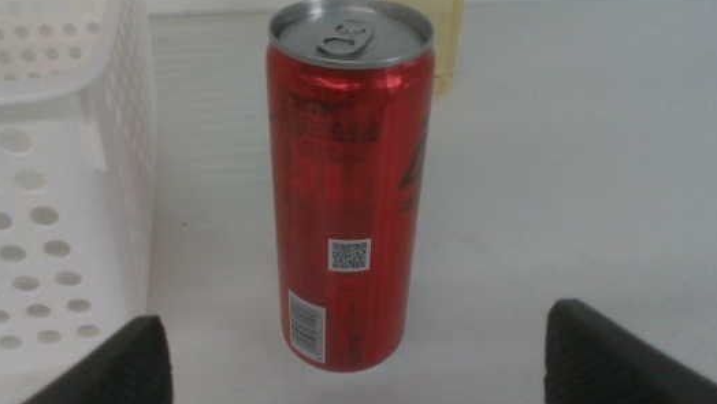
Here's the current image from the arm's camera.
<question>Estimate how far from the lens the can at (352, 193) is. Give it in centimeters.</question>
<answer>20cm</answer>
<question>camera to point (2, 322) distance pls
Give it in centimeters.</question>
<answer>23cm</answer>
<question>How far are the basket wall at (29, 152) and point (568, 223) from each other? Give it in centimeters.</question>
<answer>27cm</answer>
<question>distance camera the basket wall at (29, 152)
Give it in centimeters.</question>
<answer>19cm</answer>
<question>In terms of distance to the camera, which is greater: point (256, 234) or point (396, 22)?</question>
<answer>Point (256, 234)</answer>
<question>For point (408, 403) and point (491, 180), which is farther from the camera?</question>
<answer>Point (491, 180)</answer>
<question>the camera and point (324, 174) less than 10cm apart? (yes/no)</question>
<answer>No</answer>
